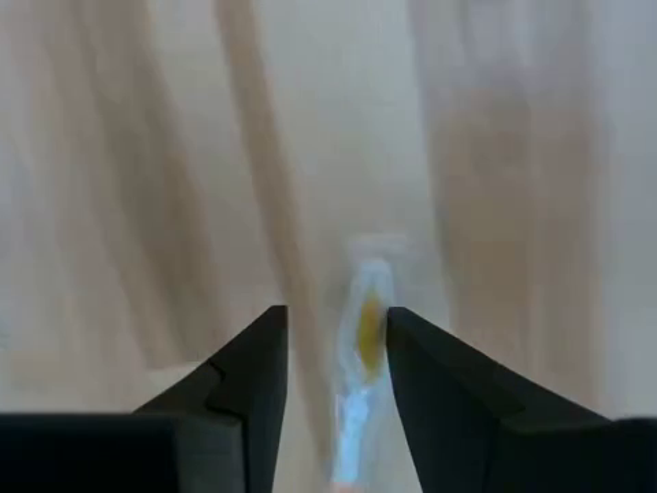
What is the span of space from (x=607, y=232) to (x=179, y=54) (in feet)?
0.382

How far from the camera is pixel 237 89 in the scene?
109 millimetres

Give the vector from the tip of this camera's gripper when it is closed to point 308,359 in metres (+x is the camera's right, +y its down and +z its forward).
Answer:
(-0.008, 0.013, 0.017)

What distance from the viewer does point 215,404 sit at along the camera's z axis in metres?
0.060

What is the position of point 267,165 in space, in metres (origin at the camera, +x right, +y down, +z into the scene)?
(-0.016, -0.021, 0.113)

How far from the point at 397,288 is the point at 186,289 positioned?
2.28 inches

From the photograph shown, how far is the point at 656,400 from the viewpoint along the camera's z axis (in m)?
0.130

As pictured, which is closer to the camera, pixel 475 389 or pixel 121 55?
pixel 475 389

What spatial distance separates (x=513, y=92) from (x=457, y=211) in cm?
3.1

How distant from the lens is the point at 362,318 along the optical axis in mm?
124

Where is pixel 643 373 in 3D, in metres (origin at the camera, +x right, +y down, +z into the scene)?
(0.086, 0.035, 0.128)

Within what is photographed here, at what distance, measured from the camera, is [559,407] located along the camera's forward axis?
63mm

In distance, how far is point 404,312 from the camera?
10.1 centimetres

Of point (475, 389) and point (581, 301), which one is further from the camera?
point (581, 301)

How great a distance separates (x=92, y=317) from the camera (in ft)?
0.405

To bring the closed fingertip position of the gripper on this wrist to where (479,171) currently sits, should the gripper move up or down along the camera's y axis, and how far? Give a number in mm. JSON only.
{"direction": "up", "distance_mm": 38}

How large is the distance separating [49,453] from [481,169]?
4.20 inches

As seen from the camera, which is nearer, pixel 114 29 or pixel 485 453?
pixel 485 453

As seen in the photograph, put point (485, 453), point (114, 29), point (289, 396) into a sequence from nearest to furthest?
point (485, 453), point (114, 29), point (289, 396)

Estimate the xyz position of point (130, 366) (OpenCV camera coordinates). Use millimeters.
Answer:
(-59, 35, 127)

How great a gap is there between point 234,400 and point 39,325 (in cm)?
9.5

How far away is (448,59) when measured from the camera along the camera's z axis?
10.8 cm

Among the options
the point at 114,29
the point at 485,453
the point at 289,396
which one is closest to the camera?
the point at 485,453

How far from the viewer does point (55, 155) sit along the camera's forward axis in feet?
0.368

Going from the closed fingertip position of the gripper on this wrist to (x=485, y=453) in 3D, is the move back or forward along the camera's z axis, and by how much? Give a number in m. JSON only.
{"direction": "back", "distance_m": 0.047}

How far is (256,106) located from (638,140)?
93 millimetres

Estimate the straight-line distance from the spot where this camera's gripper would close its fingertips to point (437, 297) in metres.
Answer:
0.030
